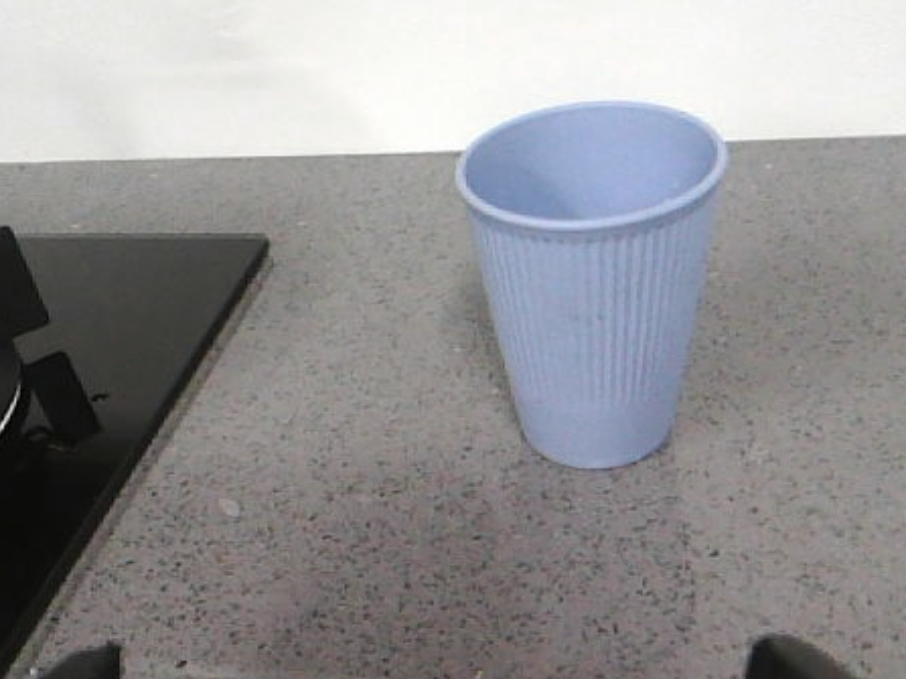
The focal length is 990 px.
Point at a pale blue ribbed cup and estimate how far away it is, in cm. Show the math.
Position in the image: (588, 197)
Endpoints: (537, 451), (603, 102)
Size in the image = √((603 − 537)² + (451 − 102)²) = 355 px
Real size ≈ 12.1 cm
Depth = focal length × real size / size in the image = 990 × 12.1 / 355 = 33.7 cm
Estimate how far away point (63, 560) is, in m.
0.348
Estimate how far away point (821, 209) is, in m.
0.465
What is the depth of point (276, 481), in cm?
37.3
